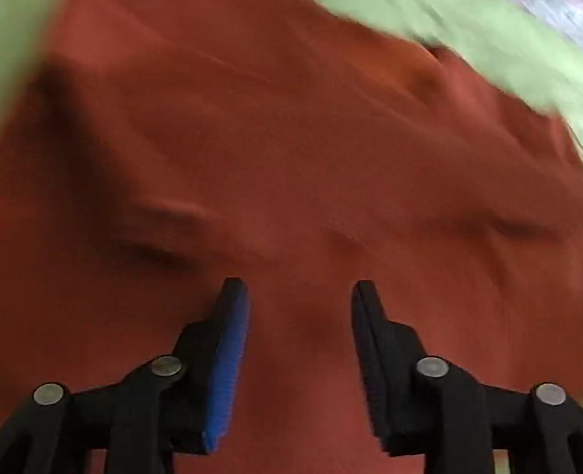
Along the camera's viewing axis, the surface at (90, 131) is 7 inches out.
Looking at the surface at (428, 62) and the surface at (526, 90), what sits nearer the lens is the surface at (428, 62).
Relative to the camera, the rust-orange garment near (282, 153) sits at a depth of 8 inches.
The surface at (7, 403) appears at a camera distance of 5 inches.
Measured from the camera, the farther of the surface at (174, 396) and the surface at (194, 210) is the surface at (194, 210).
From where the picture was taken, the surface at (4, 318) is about 5 inches away.
